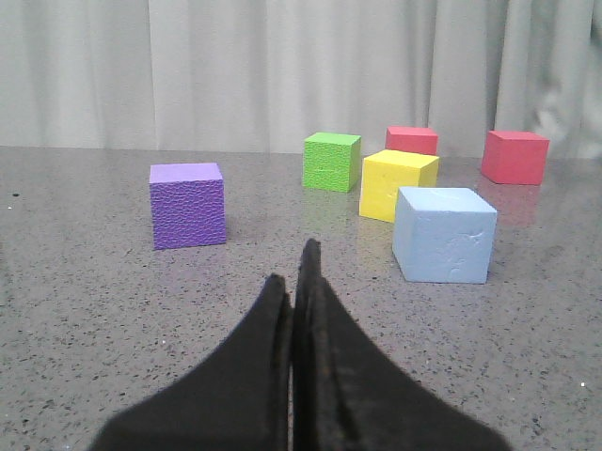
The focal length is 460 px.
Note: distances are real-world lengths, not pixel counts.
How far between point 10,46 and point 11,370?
638mm

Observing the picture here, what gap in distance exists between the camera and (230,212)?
48.6cm

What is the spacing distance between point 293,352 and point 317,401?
36 mm

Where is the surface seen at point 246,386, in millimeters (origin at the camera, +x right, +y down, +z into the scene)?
(-8, 27, 68)

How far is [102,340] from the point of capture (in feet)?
0.904

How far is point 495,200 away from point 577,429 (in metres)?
0.361

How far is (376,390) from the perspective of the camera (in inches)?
2.74

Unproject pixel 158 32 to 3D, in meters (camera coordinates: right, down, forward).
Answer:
(-0.216, -0.260, 0.700)

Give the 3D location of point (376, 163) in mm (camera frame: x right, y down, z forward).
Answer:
(75, -41, 461)

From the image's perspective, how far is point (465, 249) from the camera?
34.4 centimetres

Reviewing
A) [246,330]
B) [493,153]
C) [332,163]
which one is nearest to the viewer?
[246,330]

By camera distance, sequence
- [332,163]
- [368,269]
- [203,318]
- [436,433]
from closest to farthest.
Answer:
[436,433], [203,318], [368,269], [332,163]

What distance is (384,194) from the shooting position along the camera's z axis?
18.32 inches

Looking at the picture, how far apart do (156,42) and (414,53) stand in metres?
0.396

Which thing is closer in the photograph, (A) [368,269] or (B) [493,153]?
(A) [368,269]

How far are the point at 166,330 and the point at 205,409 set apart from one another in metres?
0.241

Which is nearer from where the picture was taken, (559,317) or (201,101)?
(559,317)

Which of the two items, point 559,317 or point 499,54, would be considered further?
point 499,54

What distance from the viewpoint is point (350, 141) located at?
22.20 inches

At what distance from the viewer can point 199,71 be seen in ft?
2.359

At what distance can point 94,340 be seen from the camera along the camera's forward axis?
27.5cm

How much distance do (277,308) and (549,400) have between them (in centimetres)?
20.5

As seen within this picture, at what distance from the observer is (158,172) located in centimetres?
40.7
